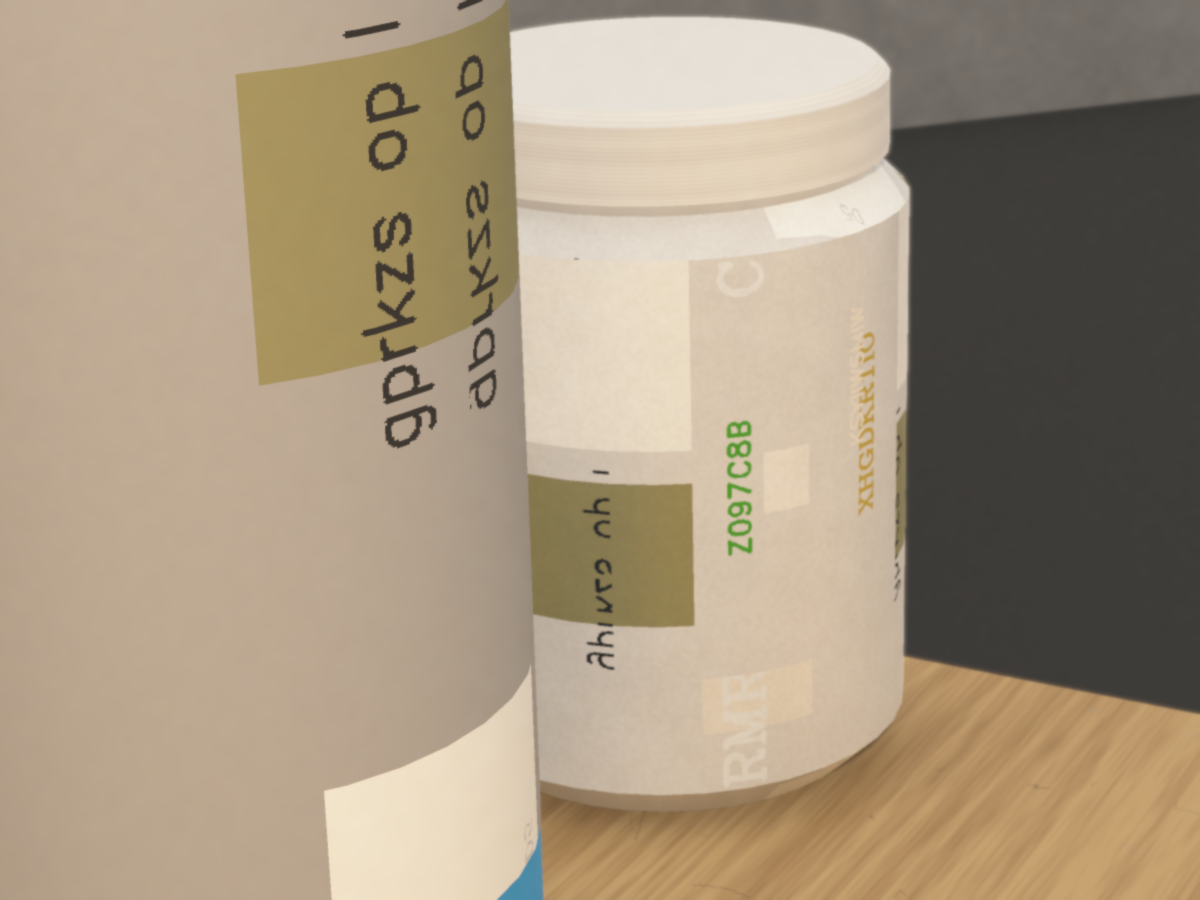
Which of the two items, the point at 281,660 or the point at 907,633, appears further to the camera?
the point at 907,633

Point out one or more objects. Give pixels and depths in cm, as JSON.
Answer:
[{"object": "jar", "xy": [710, 404], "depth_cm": 37.7}]

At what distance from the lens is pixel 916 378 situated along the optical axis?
9.758ft

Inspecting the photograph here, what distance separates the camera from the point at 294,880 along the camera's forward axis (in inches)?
11.08

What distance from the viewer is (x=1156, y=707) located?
43.4 cm

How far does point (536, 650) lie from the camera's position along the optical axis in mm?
395

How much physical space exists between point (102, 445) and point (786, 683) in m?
0.157

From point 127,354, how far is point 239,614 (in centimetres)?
3.0

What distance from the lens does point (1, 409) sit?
26.3 centimetres

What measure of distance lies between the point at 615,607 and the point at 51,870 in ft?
0.409

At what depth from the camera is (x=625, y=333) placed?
37.3cm

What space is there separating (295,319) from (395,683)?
0.042 m

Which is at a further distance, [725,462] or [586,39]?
[586,39]

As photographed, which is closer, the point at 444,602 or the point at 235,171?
the point at 235,171

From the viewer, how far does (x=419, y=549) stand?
279mm

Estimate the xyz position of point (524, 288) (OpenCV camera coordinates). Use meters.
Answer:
(-0.011, -0.023, 0.376)

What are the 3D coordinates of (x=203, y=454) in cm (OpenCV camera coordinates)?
(-3.9, 0.0, 26.3)

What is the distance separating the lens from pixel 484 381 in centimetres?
28.3
